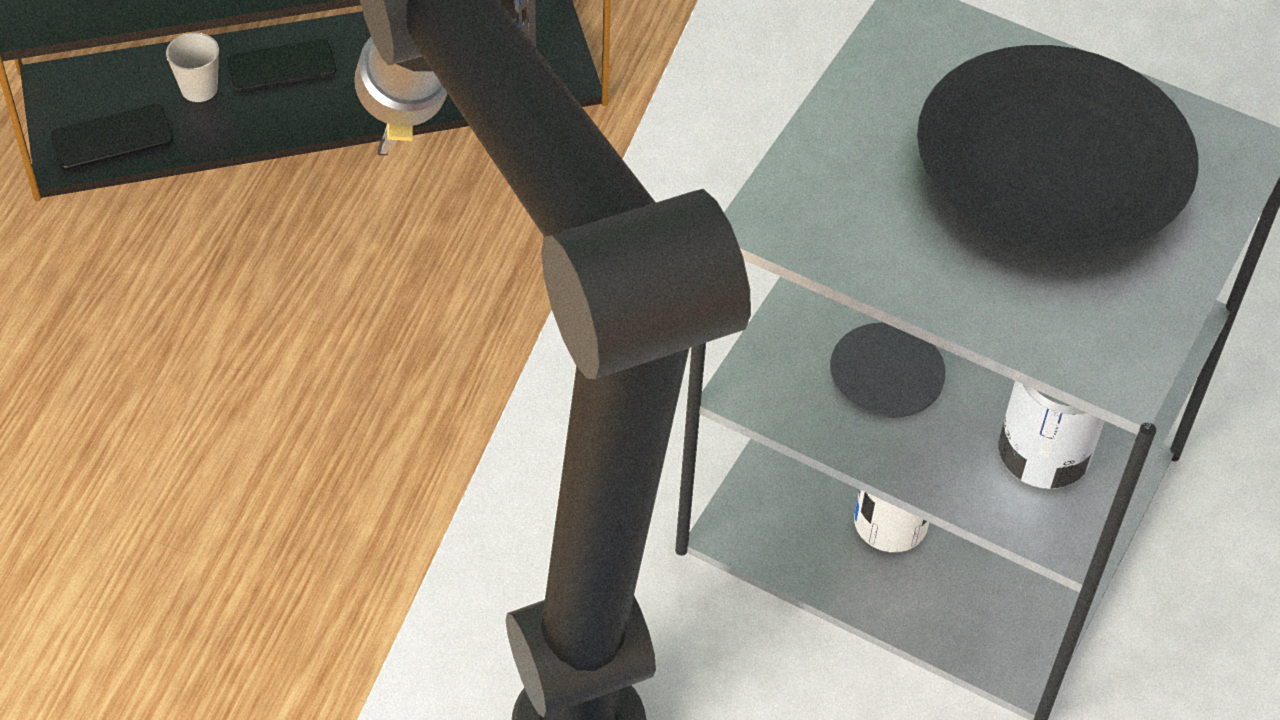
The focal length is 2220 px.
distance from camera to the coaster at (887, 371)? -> 1.81 meters
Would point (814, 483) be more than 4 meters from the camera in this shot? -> no
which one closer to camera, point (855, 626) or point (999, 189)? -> point (999, 189)
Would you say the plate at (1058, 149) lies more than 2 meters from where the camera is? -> no
